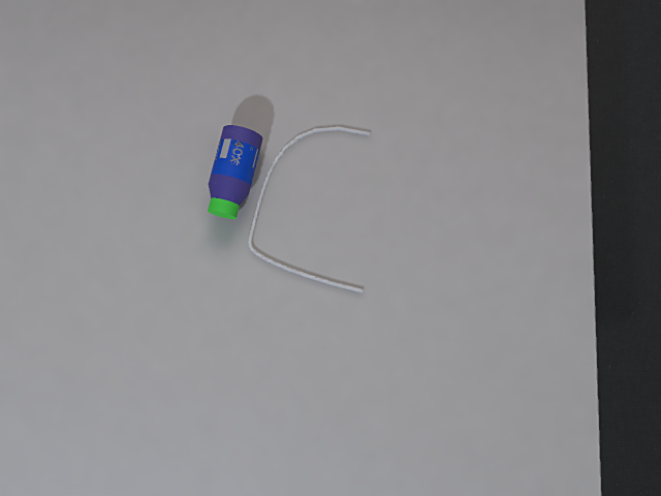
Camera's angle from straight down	9°
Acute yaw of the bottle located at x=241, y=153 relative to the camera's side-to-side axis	77°
